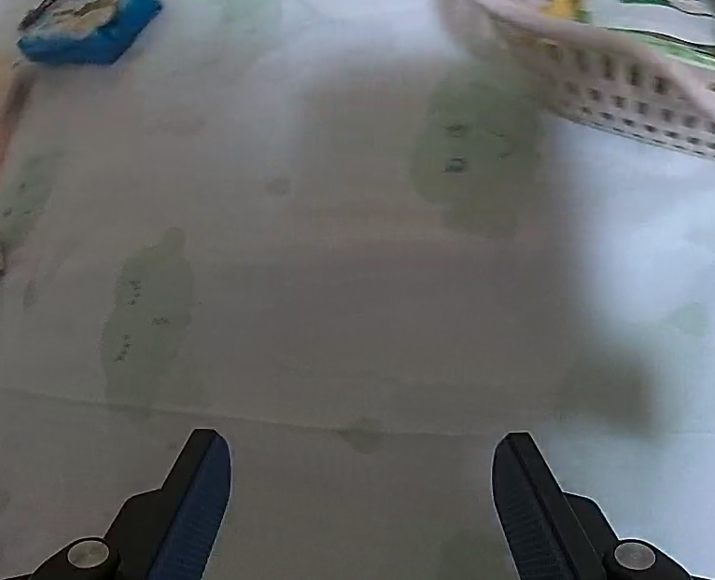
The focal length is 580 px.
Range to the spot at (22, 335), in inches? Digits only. 8.6
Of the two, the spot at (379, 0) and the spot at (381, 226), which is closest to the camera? spot at (381, 226)
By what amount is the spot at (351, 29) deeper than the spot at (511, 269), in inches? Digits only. 2.3
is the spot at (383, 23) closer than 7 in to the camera no
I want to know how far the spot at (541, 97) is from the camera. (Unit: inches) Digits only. 7.4
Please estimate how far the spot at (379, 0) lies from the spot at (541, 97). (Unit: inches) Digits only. 3.6
